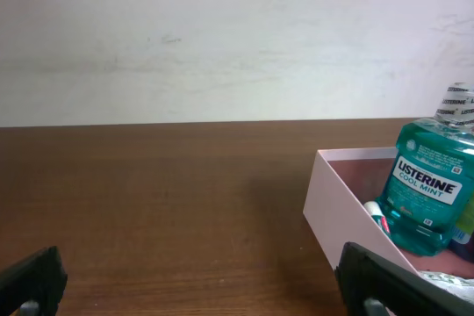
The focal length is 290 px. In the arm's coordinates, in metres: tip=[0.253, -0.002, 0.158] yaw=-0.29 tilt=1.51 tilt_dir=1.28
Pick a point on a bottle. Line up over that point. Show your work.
Bottle: pixel (427, 188)
Going straight down, the gripper lands: below the picture
Gap right in the picture ≈ 0.219 m
Gap up in the picture ≈ 0.158 m
Picture right, in the arm's axes = (cos(yaw), sin(yaw)) = (cos(-0.29), sin(-0.29)) = (0.958, -0.286)
Picture up, in the arm's axes = (-sin(yaw), cos(yaw)) = (0.286, 0.958)
Move = gap right × picture right + gap up × picture up = 0.219 × (0.958, -0.286) + 0.158 × (0.286, 0.958) = (0.255, 0.089) m
New position = tip + move = (0.253, -0.002) + (0.255, 0.089) = (0.508, 0.087) m
Distance to move = √(0.255² + 0.089²) = 0.270 m
Already lined up (within 0.02 m)? 0.270 ≥ 0.02, so no
